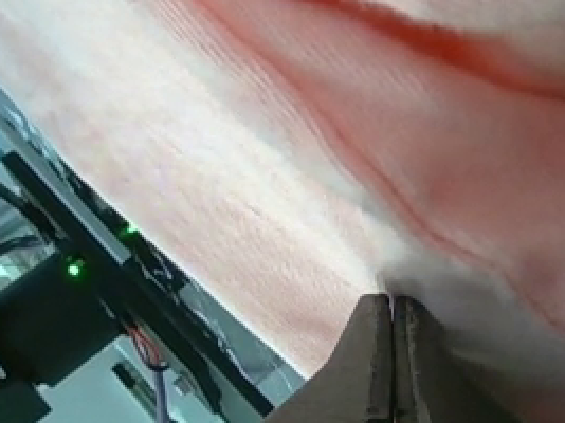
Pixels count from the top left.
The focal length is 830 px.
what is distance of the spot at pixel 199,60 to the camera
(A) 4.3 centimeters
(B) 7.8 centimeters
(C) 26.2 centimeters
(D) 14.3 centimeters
D

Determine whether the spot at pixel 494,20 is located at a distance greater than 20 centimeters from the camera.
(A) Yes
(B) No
B

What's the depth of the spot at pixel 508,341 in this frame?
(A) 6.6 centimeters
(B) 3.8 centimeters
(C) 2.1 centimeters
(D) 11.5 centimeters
D

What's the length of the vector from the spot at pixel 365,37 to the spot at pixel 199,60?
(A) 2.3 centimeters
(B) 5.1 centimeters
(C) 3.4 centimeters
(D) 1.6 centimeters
C

